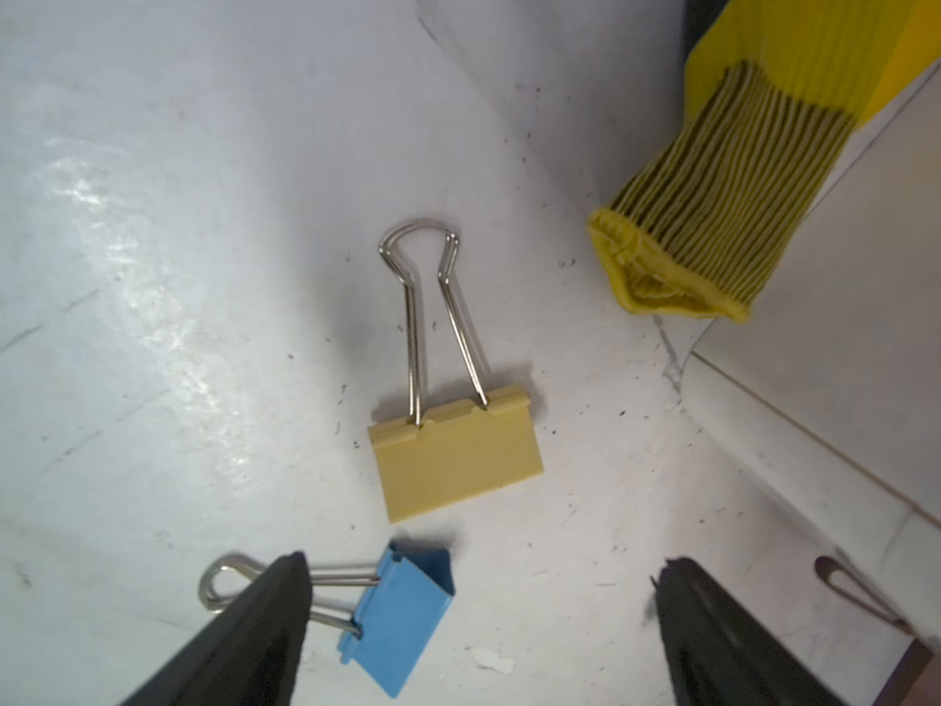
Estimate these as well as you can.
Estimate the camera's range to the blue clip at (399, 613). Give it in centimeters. Roughly 16 cm.
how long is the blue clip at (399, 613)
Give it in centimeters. That's around 5 cm.
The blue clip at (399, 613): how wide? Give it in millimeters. Close to 29 mm.
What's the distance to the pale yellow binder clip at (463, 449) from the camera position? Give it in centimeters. The camera is 14 cm from the pale yellow binder clip at (463, 449).
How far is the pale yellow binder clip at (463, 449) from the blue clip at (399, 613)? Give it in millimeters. I get 69 mm.
